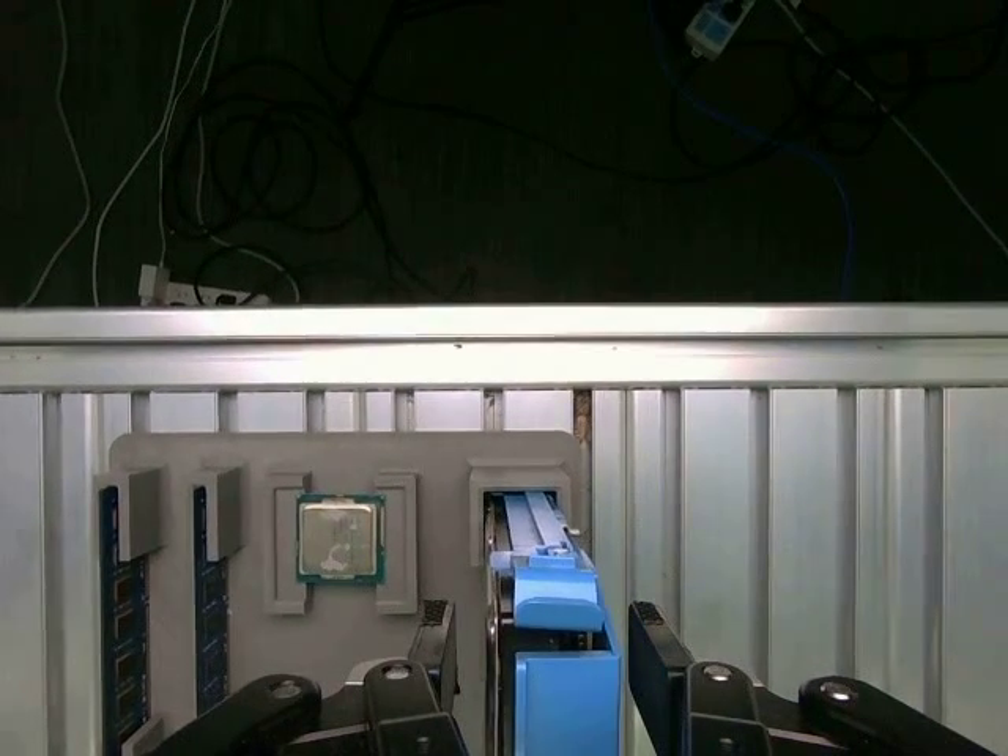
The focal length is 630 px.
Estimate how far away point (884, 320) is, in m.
0.276
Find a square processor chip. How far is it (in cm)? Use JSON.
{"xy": [340, 539], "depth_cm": 25.8}
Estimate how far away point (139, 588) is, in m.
0.264
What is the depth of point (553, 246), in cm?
109.5
